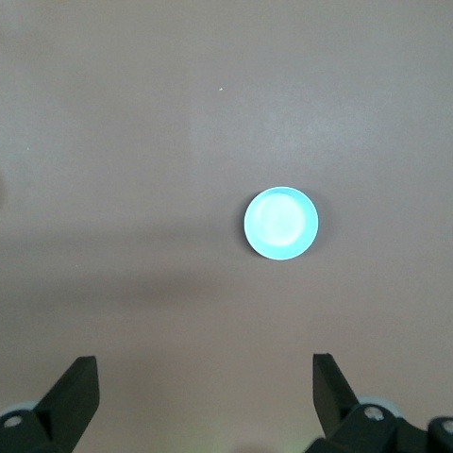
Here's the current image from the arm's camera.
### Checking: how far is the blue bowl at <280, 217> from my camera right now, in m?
0.625

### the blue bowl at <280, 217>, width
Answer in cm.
12.2

